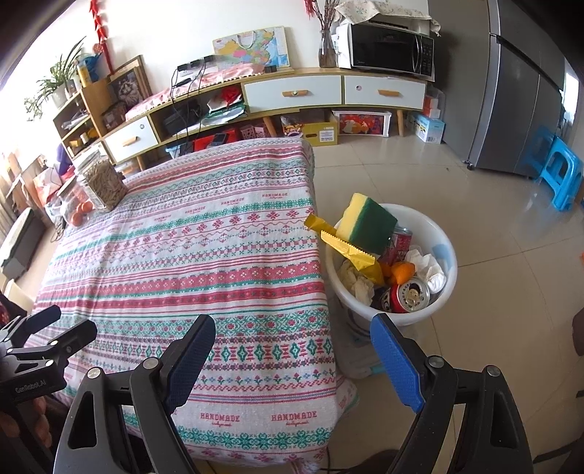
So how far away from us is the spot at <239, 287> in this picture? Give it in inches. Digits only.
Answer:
9.8
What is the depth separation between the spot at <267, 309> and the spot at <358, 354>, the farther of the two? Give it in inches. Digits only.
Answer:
5.1
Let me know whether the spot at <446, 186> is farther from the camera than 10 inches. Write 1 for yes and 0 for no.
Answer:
1
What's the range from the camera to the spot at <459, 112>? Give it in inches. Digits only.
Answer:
30.3
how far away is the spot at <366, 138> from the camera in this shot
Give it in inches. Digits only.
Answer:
42.6
